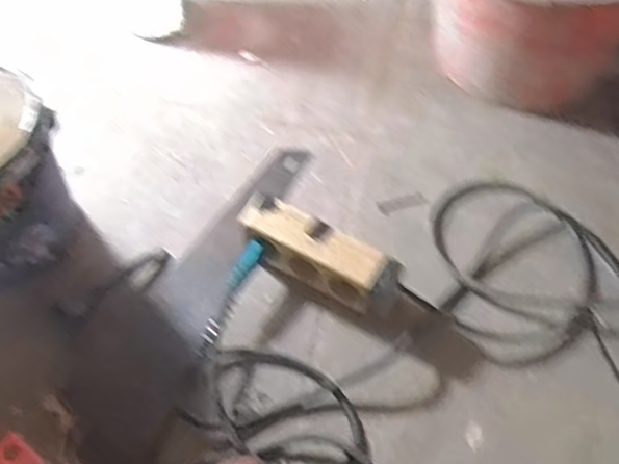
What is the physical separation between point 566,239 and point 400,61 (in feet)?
0.97

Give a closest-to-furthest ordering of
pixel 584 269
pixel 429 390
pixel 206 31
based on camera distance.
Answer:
pixel 429 390
pixel 584 269
pixel 206 31

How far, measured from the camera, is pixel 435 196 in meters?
0.74

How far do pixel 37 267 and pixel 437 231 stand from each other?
39.7cm

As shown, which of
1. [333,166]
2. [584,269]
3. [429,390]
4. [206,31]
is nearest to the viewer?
[429,390]

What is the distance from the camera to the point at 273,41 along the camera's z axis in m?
0.88

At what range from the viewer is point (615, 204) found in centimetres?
73.6

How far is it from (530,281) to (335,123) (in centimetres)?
27.5

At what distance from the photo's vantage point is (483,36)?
72.6cm

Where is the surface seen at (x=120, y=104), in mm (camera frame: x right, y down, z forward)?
(-233, -157, 842)

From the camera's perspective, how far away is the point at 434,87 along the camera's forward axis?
2.683ft

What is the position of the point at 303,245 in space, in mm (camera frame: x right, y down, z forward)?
(-6, 11, 641)

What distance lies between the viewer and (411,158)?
0.77 m

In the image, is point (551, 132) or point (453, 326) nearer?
point (453, 326)

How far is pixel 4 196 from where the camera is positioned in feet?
1.86

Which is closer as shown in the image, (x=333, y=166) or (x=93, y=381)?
(x=93, y=381)

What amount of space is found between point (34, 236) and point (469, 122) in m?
0.48

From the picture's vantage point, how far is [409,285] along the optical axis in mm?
672

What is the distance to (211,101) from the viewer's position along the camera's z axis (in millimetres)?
805

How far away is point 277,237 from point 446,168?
8.83 inches

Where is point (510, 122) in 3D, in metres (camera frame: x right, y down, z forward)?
(0.230, -0.126, 0.794)

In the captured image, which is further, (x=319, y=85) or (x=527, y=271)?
(x=319, y=85)

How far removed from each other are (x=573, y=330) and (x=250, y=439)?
0.31 metres
